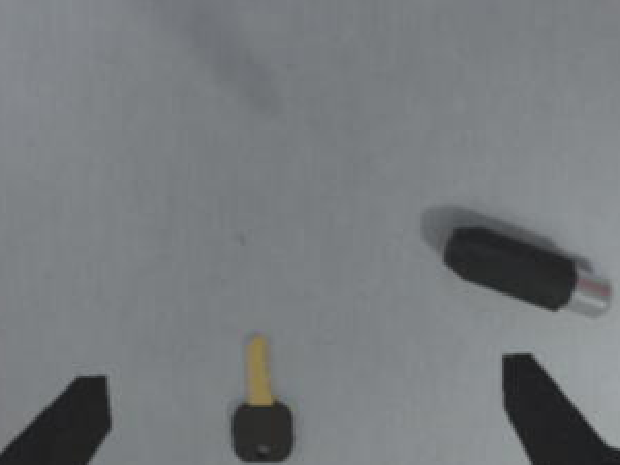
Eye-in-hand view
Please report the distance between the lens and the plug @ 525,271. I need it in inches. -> about 9.6 in
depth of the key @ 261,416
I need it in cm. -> about 27.3 cm
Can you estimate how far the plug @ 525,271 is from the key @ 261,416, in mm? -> about 95 mm
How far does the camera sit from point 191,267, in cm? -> about 26.9 cm
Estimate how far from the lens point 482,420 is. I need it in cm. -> about 27.0 cm
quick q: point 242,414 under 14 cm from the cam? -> no
